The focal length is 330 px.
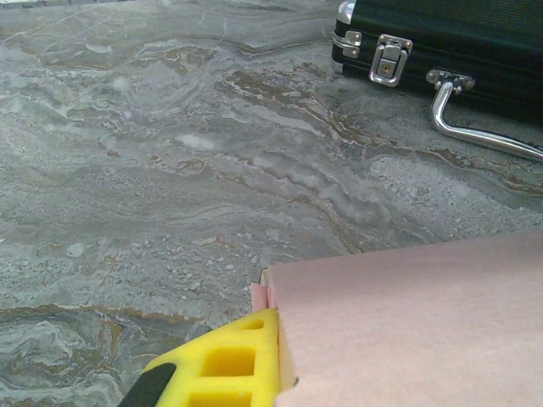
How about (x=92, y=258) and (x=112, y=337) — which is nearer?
(x=112, y=337)

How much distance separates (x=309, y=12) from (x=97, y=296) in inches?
14.23

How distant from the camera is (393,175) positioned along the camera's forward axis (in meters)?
0.243

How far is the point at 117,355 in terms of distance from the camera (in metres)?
0.174

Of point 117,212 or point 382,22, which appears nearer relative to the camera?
point 117,212

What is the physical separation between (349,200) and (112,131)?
0.197m

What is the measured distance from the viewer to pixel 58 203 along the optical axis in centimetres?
23.0

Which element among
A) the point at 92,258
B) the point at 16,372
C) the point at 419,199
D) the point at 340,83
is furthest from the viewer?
the point at 340,83

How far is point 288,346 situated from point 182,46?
0.347 meters

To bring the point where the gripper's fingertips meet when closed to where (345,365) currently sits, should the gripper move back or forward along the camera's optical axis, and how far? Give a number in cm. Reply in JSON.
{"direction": "back", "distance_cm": 3.2}

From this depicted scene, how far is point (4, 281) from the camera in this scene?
0.649ft

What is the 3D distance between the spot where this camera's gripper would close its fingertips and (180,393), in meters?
0.041

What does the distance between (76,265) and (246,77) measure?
8.33 inches

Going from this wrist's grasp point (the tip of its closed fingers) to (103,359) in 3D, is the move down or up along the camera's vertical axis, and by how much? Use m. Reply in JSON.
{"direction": "down", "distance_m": 0.047}

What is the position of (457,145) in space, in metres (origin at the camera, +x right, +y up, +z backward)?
(0.143, 0.046, -0.259)

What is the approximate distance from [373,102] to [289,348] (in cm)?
26.3

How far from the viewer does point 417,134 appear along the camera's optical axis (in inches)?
10.48

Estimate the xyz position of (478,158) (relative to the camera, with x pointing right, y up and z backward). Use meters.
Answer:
(0.154, 0.035, -0.251)

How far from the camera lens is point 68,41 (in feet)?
1.144

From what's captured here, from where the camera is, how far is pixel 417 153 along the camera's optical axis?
25.4cm

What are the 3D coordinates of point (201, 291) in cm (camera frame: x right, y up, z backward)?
(-4.3, -5.1, -19.4)

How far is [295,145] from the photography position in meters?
0.260

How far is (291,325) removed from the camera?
0.079 m

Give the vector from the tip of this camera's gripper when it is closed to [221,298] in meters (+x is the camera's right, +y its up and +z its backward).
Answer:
(-0.032, -0.019, -0.099)

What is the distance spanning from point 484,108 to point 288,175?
176mm

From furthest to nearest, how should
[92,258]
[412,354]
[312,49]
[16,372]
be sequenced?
1. [312,49]
2. [92,258]
3. [16,372]
4. [412,354]

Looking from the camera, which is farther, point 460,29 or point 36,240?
point 460,29
